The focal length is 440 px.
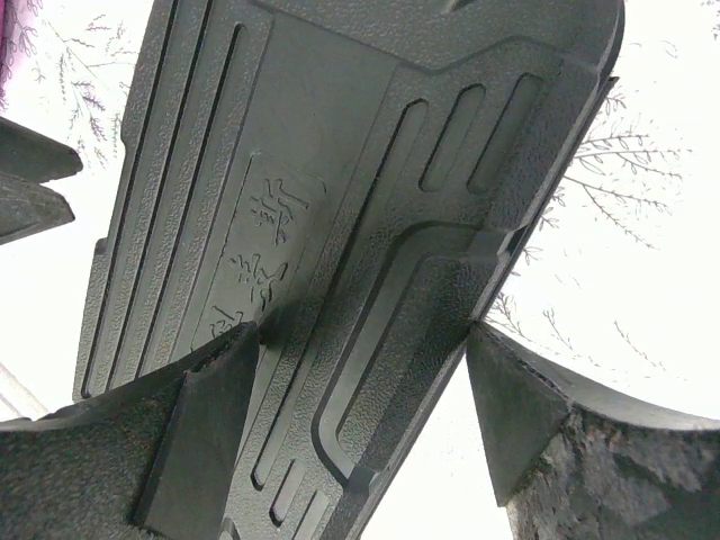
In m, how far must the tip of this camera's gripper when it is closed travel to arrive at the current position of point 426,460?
0.095

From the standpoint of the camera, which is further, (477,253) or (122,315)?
(122,315)

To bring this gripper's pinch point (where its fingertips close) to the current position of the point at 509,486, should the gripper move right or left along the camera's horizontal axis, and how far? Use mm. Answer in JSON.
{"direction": "right", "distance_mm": 35}

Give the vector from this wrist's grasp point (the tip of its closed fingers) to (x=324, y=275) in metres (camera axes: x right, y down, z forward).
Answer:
(-0.011, -0.019, -0.014)

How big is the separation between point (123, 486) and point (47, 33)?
283 mm

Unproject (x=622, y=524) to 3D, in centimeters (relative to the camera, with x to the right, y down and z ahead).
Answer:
(3.7, 3.6, 6.3)

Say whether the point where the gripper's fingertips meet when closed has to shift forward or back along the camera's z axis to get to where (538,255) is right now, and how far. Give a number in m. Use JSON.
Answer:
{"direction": "forward", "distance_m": 0.025}

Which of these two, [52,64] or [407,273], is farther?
[52,64]

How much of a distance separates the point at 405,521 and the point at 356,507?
3.34 inches

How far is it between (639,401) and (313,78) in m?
0.112

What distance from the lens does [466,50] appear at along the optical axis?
0.355 feet

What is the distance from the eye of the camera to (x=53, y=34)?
0.243m

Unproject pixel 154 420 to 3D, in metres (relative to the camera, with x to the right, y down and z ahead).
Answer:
(-0.036, 0.025, 0.076)

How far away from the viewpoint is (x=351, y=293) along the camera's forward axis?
13.2 cm

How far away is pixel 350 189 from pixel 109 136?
0.612 ft

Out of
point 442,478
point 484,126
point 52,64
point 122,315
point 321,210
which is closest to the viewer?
point 484,126

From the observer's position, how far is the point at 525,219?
0.114m

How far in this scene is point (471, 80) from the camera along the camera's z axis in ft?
0.357

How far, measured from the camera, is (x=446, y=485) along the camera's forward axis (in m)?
0.206

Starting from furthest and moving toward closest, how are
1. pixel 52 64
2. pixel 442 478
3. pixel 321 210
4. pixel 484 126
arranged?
pixel 52 64 → pixel 442 478 → pixel 321 210 → pixel 484 126

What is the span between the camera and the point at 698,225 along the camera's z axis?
0.504ft

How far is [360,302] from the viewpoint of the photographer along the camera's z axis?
0.430ft

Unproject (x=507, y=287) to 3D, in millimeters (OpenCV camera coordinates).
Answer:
(59, 5, 180)

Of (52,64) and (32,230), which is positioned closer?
(32,230)

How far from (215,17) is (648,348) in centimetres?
19.0

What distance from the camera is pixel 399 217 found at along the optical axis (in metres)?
0.122

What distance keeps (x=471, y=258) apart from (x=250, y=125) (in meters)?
0.078
